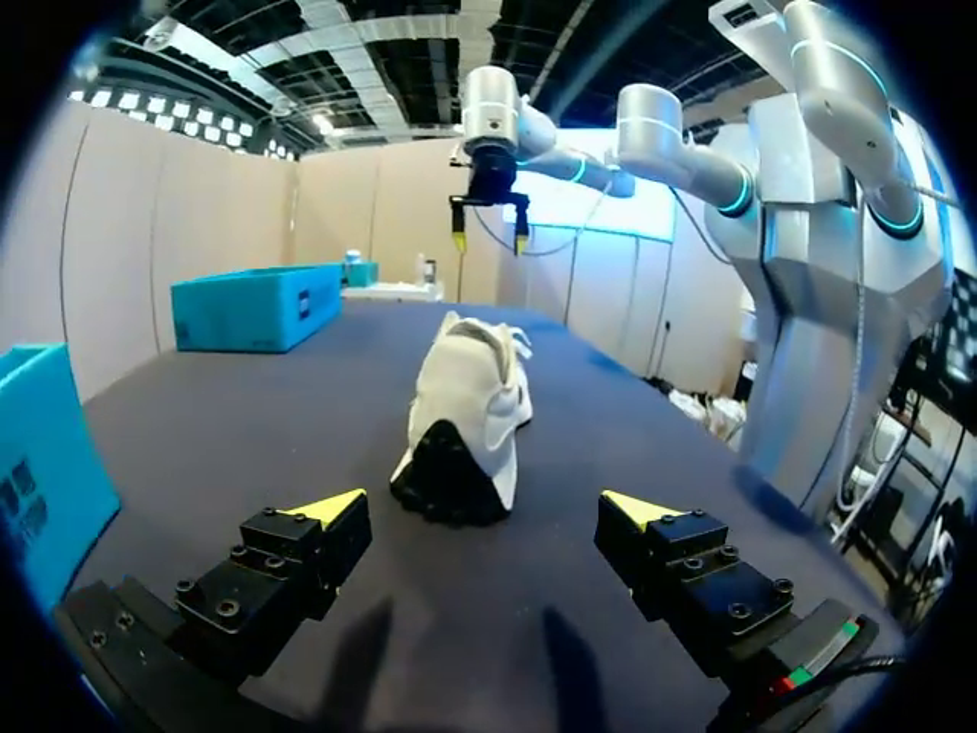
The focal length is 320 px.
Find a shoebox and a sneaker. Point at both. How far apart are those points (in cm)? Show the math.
Shoebox: at (263, 312), depth: about 45.6 cm
Sneaker: at (455, 472), depth: about 19.3 cm
Gap across the image: about 40.4 cm
Depth gap = 45.6 - 19.3 = 26.3 cm
Distance = sqrt(gap across the image^2 + depth gap^2) = sqrt(40.4^2 + 26.3^2) = 48.2 cm
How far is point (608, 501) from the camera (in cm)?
9.7
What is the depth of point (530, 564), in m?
0.178
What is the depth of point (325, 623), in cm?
11.5
